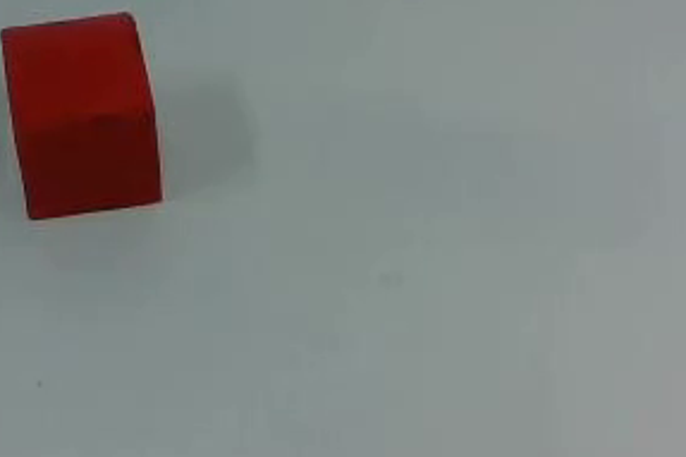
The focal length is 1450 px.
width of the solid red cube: 5 centimeters
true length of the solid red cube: 7 centimeters
